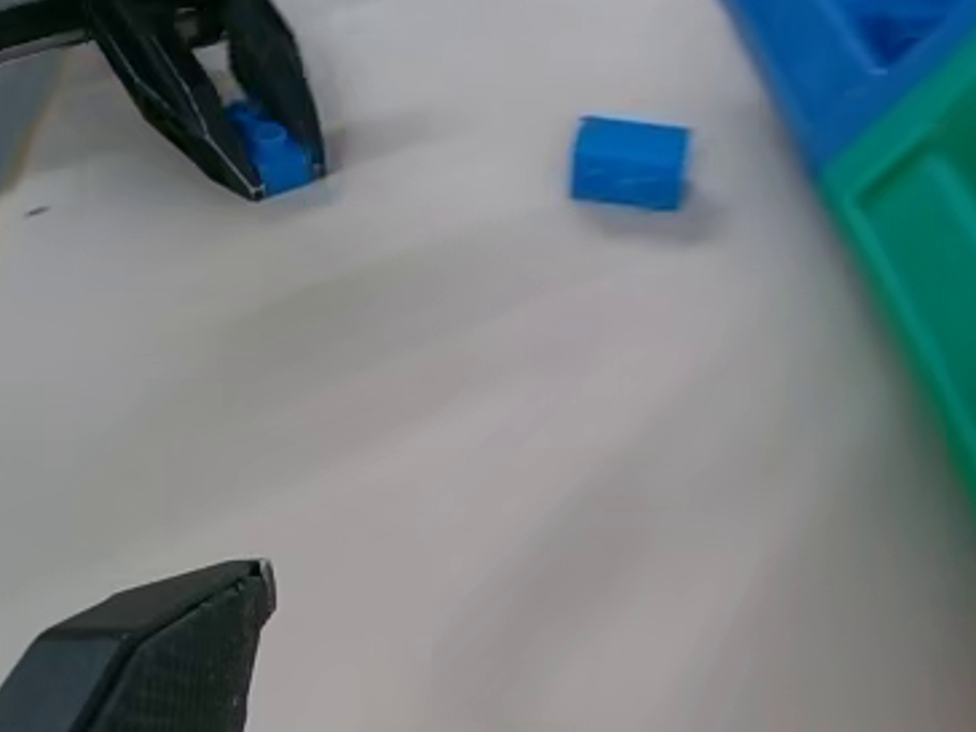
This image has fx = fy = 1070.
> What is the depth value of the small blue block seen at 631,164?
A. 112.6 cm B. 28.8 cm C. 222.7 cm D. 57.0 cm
B
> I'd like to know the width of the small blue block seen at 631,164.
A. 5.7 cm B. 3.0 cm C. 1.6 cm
B
